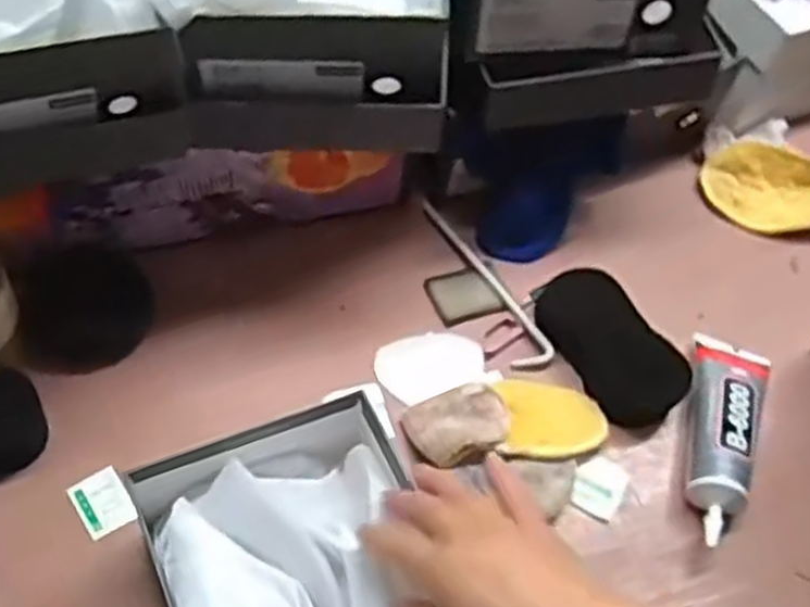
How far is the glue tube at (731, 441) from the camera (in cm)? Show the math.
Edge pixels: (741, 349), (708, 547)
Real span ≈ 14.2 cm
Span in pixels = √((741 - 708)² + (547 - 349)²) = 201 px
Focal length ≈ 870 px
Depth = focal length × real span / span in pixels = 870 × 14.2 / 201 = 61.5 cm
